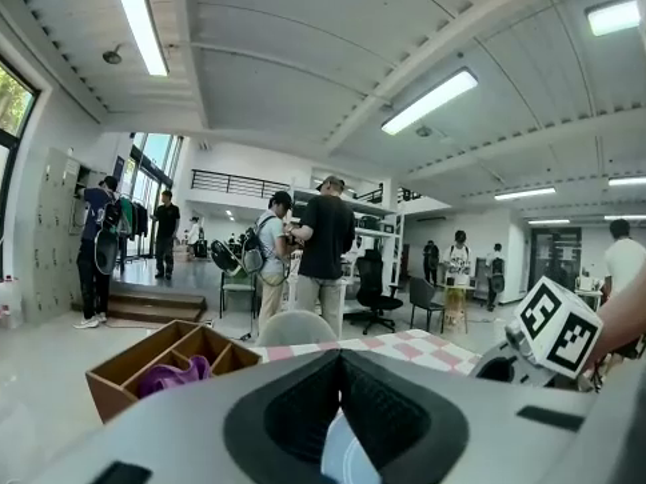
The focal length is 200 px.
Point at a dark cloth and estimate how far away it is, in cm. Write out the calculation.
Location: (327, 214)
Edges: (325, 279), (329, 196)
Size in pixels = √((329 − 325)² + (279 − 196)²) = 83 px
True size ≈ 64.9 cm
Depth = focal length × true size / size in pixels = 200 × 64.9 / 83 = 156.4 cm
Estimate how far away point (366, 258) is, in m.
2.93
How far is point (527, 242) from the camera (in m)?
5.02
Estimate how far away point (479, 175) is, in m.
3.49
